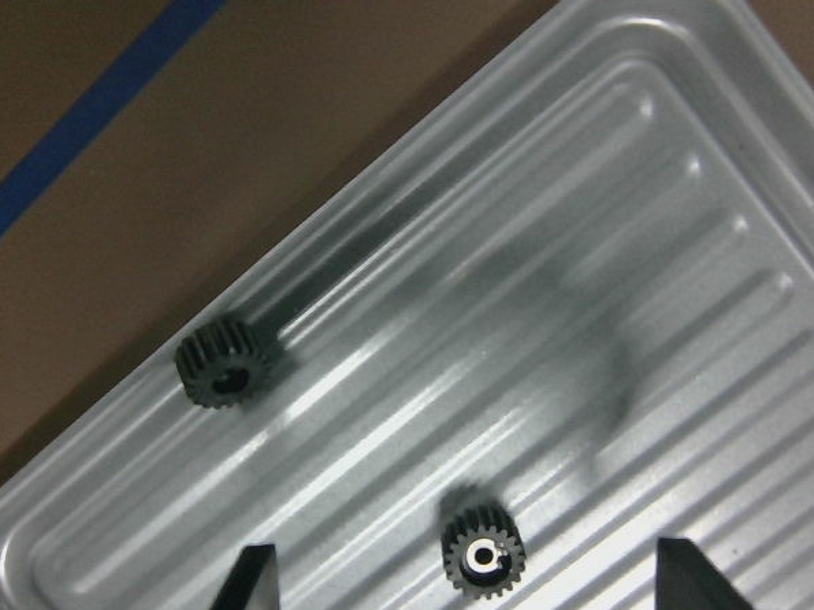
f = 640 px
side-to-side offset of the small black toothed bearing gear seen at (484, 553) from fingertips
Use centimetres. 0.7 cm right, approximately.
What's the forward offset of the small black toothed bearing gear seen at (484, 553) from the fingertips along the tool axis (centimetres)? 1.0 cm.
